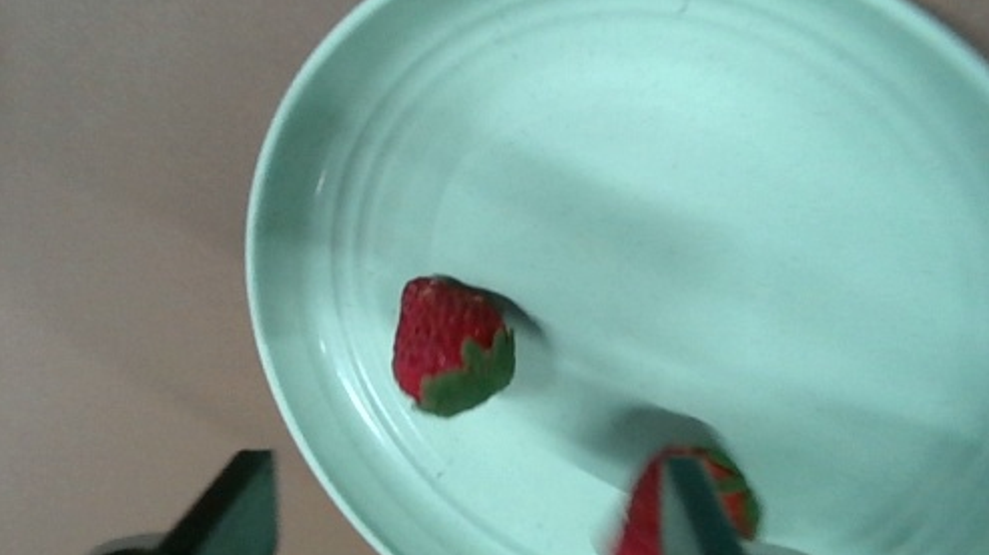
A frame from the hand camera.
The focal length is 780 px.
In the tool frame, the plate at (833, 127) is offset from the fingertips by 3 in right, 3 in up and 0 in forward.
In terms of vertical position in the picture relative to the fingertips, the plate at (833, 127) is further up.
